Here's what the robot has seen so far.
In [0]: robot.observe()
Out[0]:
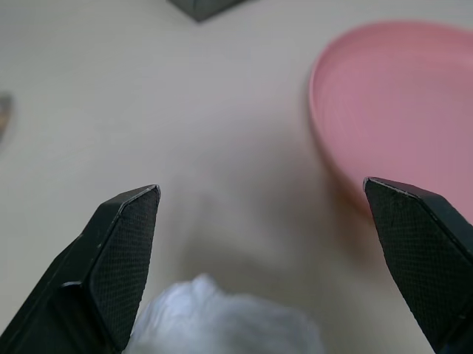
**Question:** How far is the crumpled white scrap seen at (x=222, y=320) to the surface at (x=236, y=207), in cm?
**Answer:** 5.7cm

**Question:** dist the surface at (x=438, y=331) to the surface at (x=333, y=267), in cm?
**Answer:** 6.2cm

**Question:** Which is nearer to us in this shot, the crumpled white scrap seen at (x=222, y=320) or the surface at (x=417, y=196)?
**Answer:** the surface at (x=417, y=196)

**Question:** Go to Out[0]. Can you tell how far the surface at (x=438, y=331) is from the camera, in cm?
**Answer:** 6.5cm

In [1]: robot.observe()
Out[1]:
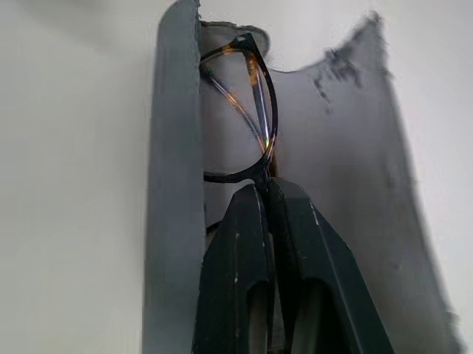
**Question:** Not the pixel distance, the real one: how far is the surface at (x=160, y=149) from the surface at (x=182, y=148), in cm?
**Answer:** 0.8cm

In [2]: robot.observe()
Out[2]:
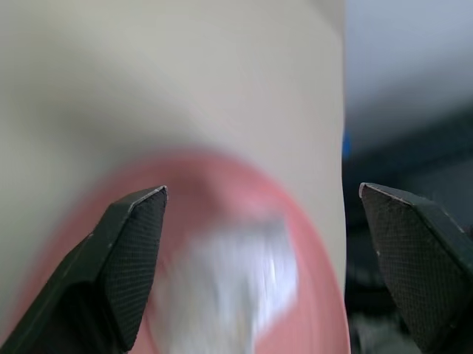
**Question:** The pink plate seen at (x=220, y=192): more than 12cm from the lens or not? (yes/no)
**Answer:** yes

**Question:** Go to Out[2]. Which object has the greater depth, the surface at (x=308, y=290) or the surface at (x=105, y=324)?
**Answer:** the surface at (x=308, y=290)

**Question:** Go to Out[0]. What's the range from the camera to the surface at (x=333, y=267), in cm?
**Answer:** 12.6cm

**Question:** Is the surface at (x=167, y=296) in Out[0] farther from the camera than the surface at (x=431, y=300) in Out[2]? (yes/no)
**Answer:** yes

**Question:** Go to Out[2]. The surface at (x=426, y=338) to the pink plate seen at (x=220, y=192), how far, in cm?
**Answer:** 12.8cm

